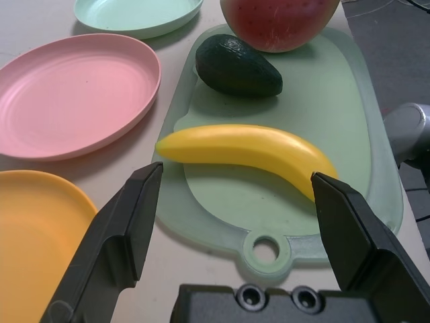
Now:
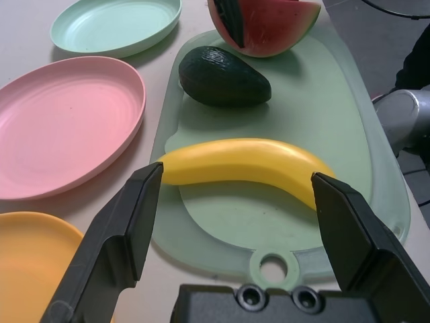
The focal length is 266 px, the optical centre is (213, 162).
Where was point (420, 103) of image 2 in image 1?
[427, 117]
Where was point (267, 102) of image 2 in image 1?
[277, 95]
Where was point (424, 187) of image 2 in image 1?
[422, 205]
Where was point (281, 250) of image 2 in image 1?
[275, 234]
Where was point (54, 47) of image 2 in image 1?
[76, 21]
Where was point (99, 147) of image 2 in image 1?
[111, 120]
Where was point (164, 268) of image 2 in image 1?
[162, 238]
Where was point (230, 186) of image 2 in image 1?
[233, 170]
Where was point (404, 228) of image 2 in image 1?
[395, 227]
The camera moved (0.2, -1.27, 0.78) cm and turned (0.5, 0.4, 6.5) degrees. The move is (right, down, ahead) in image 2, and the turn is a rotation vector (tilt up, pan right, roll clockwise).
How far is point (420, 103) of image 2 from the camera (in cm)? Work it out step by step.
Match in image 1: (427, 117)
Lens distortion: small
Without the rotation = (427, 117) rotated by (-0.5, -0.4, -6.5) degrees = (417, 96)
Disparity in y = 96 - 103 = -7 px, too small to triangulate
Depth by eye ~ 37.7 cm
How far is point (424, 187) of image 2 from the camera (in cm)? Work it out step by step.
Match in image 1: (422, 205)
Lens distortion: small
Without the rotation = (422, 205) rotated by (-0.5, -0.4, -6.5) degrees = (423, 183)
Disparity in y = 183 - 187 = -4 px, too small to triangulate
Depth by eye ~ 96.7 cm
